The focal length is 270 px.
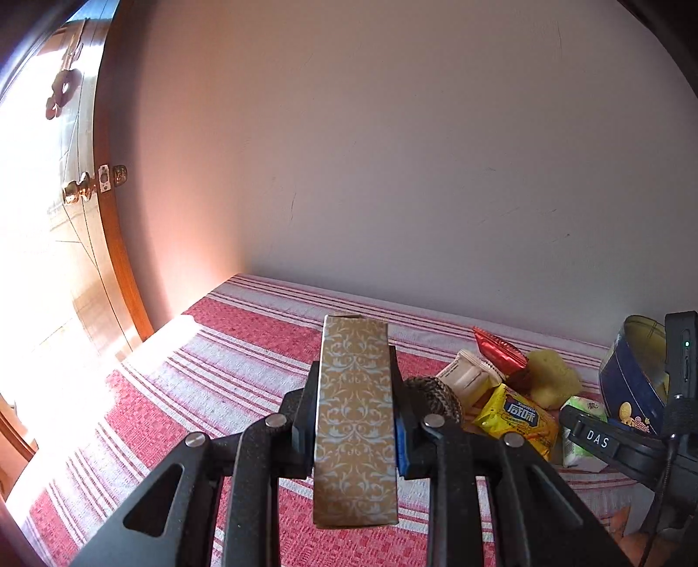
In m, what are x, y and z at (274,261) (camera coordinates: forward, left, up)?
(0.401, 0.121, 0.058)

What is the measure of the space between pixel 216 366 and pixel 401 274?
248 millimetres

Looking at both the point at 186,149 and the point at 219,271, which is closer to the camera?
the point at 186,149

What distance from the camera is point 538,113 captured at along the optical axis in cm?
19.1

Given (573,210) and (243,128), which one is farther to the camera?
(243,128)

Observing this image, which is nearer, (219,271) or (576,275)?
(576,275)

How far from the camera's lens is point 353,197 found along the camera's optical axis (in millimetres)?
320

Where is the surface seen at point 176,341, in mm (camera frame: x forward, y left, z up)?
(257, 200, -48)

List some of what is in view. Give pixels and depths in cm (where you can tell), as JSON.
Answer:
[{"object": "red-and-white striped cloth", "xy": [244, 349], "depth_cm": 25.5}, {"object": "wooden door", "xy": [78, 190]}]

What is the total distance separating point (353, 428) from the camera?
0.080 meters

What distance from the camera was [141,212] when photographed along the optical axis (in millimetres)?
427

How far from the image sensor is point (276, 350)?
0.258 meters

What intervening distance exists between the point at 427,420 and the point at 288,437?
46mm

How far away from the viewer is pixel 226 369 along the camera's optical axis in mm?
229

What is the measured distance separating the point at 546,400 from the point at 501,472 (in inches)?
7.07

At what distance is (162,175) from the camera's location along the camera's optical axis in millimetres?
369

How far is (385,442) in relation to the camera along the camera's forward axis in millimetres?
77

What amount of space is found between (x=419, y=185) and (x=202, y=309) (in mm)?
314
